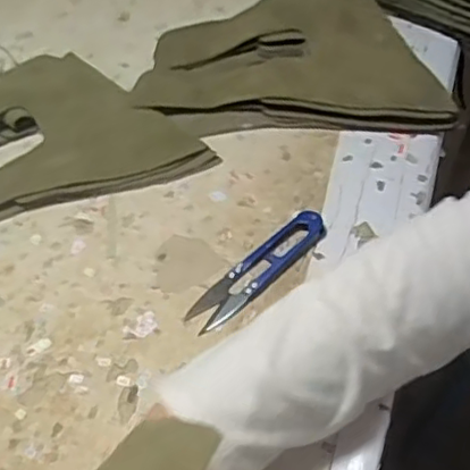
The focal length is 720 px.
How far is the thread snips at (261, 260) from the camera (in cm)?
43.9
